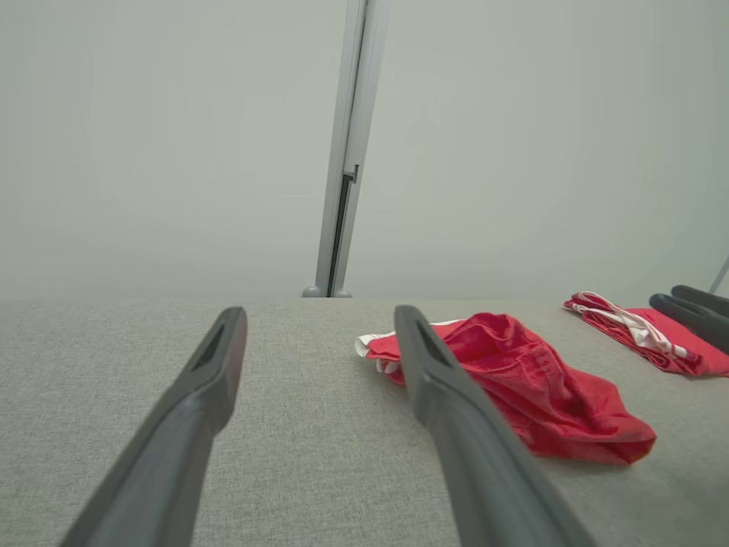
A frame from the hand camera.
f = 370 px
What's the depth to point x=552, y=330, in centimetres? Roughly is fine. 49 cm
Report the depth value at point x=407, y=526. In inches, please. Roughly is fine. 8 in
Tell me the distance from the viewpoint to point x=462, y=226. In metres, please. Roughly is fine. 0.83 m
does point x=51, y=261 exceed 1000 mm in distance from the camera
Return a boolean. false
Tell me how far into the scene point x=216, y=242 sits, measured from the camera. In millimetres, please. 704 mm
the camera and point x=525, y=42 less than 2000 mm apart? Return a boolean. true
